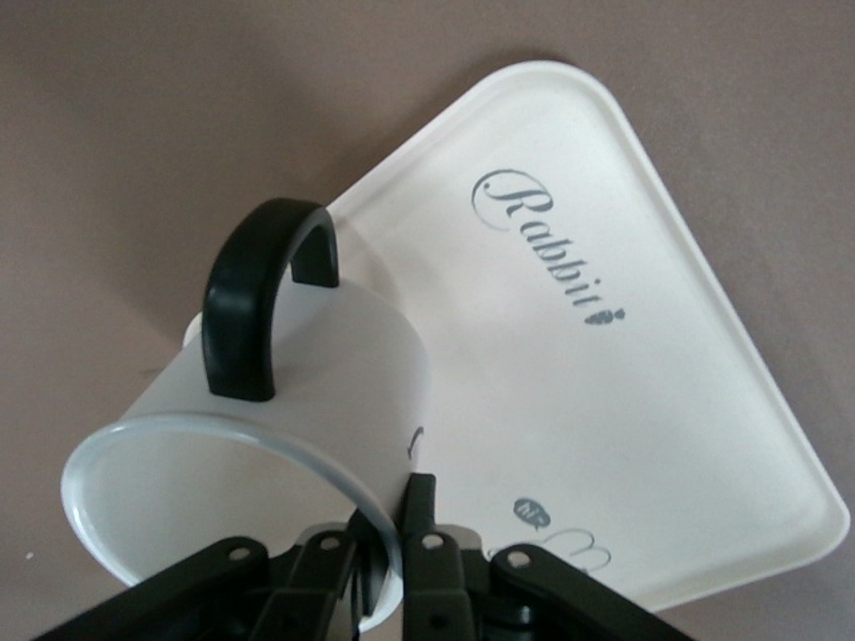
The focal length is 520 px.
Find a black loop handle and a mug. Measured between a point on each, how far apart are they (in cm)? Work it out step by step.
Black loop handle: pixel (286, 230), depth ≈ 12.5 cm
Mug: pixel (277, 428), depth ≈ 12.2 cm
Difference across the image ≈ 4.7 cm
Depth difference = 12.5 - 12.2 = 0.3 cm
Straight-line distance = √(difference across the image² + depth difference²) = √(4.7² + 0.3²) = 4.7 cm
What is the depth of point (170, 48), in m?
0.19
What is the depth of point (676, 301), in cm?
21.8
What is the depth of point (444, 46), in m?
0.18
